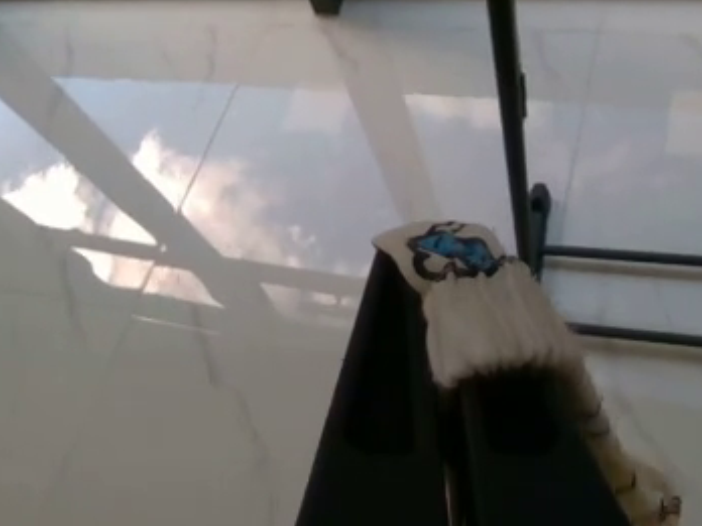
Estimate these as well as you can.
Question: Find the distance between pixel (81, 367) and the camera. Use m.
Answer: I'd estimate 1.22 m.

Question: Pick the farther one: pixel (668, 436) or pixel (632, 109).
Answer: Pixel (632, 109) is further away.

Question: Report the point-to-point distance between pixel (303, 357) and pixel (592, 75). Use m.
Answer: Looks like 0.75 m.

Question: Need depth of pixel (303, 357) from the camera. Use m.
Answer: I'd say 1.12 m.

